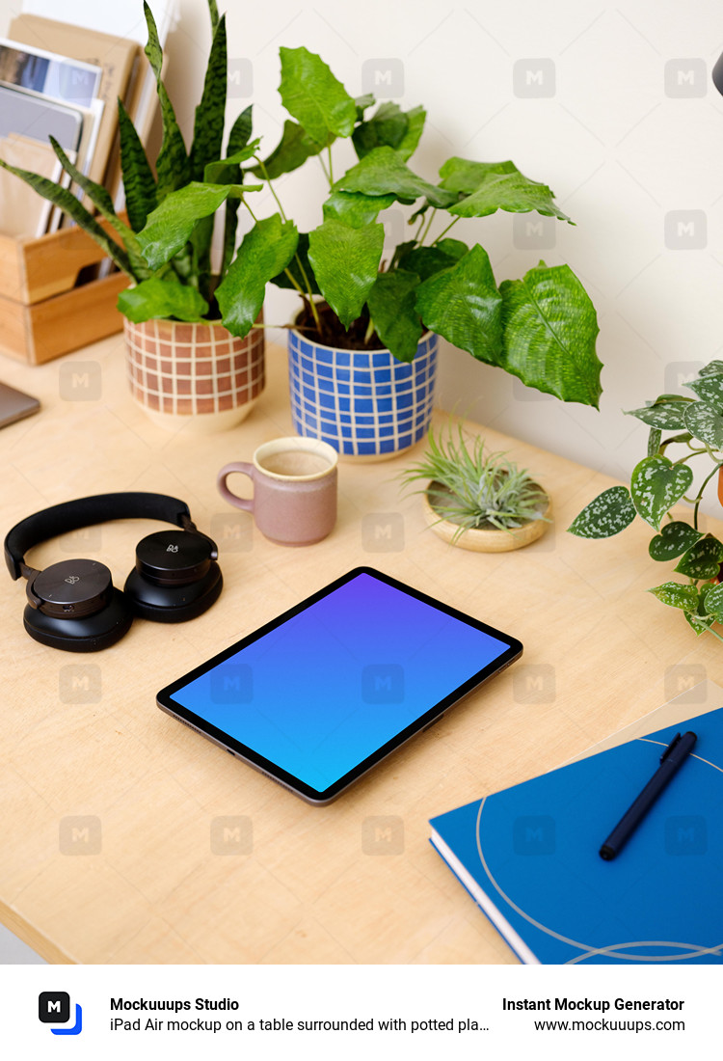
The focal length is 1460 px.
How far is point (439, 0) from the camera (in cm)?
144.9
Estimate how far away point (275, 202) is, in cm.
171.2
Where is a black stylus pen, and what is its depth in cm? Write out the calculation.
Pixel: (649, 794)
Edges: (604, 858), (691, 731)
Apparent span = √((691 - 604)² + (858 - 731)²) = 154 px
Actual span ≈ 11.7 cm
Distance = focal length × actual span / apparent span = 1460 × 11.7 / 154 = 110.9 cm
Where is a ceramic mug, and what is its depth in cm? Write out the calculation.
Pixel: (288, 489)
Edges: (235, 460), (335, 521)
Apparent span = √((335 - 235)² + (521 - 460)²) = 117 px
Actual span ≈ 10.7 cm
Distance = focal length × actual span / apparent span = 1460 × 10.7 / 117 = 133.5 cm
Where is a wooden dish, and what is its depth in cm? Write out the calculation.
Pixel: (482, 532)
Edges: (424, 518), (540, 537)
Apparent span = √((540 - 424)² + (537 - 518)²) = 118 px
Actual span ≈ 10.9 cm
Distance = focal length × actual span / apparent span = 1460 × 10.9 / 118 = 134.9 cm
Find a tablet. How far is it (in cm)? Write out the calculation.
Pixel: (338, 682)
Edges: (185, 723), (513, 638)
Apparent span = √((513 - 185)² + (723 - 638)²) = 339 px
Actual span ≈ 27.8 cm
Distance = focal length × actual span / apparent span = 1460 × 27.8 / 339 = 119.7 cm
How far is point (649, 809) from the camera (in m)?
1.107
